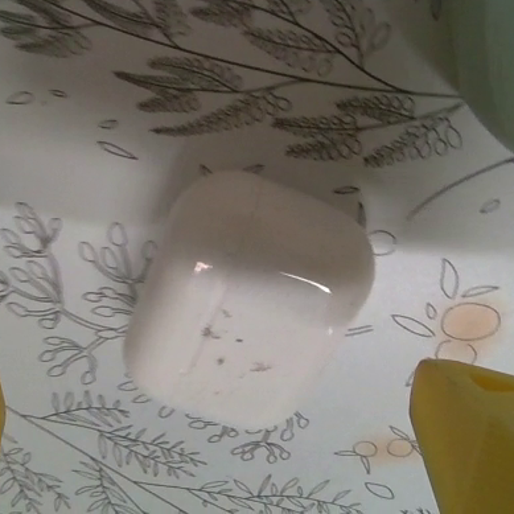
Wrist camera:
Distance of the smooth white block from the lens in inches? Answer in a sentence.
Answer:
The smooth white block sits 3.9 inches from the camera.
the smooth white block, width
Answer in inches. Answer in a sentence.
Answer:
The smooth white block is roughly 1.6 inches across.
